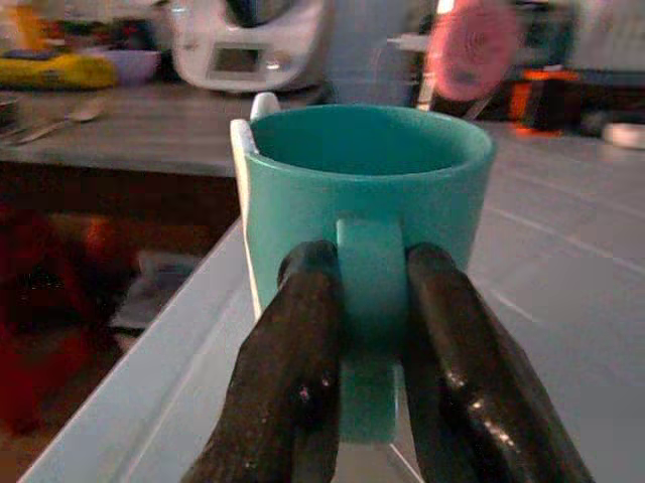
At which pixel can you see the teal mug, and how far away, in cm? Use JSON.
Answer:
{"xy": [368, 192], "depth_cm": 9.1}

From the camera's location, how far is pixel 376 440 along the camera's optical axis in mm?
98

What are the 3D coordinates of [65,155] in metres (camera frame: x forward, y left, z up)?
(0.467, 0.290, 0.091)

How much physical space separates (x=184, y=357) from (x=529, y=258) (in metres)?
0.217

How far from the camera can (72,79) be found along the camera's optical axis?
81.0cm

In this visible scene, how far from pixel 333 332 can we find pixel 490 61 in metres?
0.677

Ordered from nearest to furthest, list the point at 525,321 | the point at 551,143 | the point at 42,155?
the point at 525,321, the point at 42,155, the point at 551,143

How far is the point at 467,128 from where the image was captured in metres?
0.143

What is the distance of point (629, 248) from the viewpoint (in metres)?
0.287

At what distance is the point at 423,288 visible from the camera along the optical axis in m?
0.073

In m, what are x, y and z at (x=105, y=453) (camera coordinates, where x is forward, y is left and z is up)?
(0.134, 0.070, -0.071)

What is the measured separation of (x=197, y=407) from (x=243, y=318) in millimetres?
52

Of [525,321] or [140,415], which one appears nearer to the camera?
[140,415]

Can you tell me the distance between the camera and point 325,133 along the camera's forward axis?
17.4 cm

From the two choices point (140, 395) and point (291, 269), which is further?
point (140, 395)

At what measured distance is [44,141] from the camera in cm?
47.9

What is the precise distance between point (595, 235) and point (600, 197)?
0.101 m

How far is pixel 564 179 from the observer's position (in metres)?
0.423
